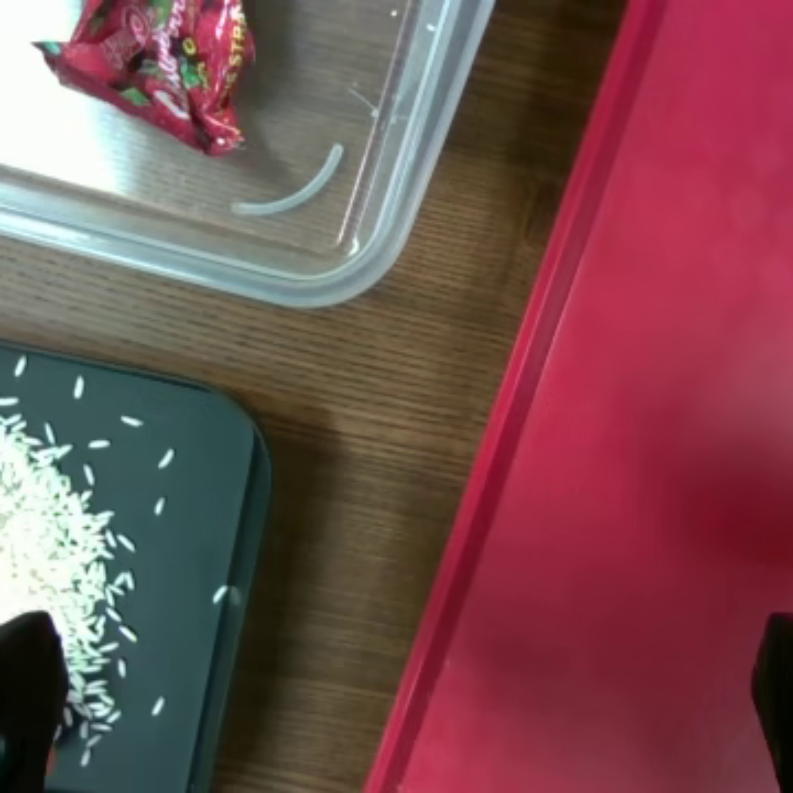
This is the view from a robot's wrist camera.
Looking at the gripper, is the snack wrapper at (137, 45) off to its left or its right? Easy: left.
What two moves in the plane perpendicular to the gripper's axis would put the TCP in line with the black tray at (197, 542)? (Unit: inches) It's 2.8in to the left and 2.9in down in the gripper's frame.
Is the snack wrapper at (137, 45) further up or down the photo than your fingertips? In the photo, the snack wrapper at (137, 45) appears further up.
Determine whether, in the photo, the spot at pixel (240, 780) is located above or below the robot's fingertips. The spot at pixel (240, 780) appears below the robot's fingertips in the photo.
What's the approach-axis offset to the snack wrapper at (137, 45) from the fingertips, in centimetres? 12.7cm in the pointing direction.
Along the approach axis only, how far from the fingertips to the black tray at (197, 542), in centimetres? The black tray at (197, 542) is 11.8cm ahead.
